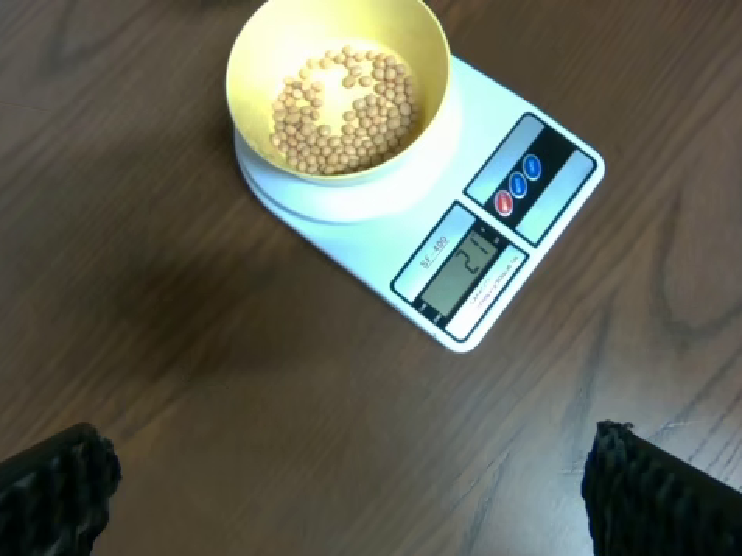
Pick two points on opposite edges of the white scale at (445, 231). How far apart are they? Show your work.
Actual span: about 15.0 cm
Edges: (339, 263), (482, 75)
Span in the image = sqrt((482 - 339)^2 + (263 - 75)^2) = 236 px
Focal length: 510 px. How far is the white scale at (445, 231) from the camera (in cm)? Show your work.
Distance from the camera = focal length * actual span / span in the image = 510 * 15.0 / 236 = 32.4 cm
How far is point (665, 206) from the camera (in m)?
0.312
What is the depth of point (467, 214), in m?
0.304
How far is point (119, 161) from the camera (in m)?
0.362
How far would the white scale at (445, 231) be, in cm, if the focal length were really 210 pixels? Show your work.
Distance from the camera = focal length * actual span / span in the image = 210 * 15.0 / 236 = 13.3 cm
